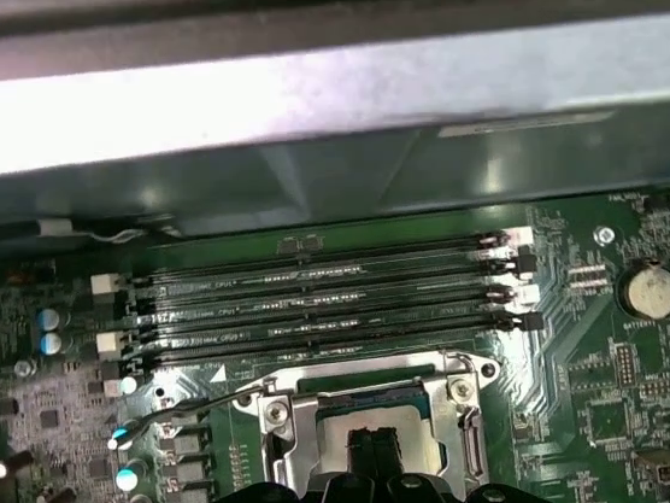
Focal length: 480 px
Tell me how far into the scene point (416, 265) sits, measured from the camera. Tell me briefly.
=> From the lens, point (416, 265) is about 0.182 m away.
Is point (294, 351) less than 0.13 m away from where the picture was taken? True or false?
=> False.
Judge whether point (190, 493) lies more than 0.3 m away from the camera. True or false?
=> False.
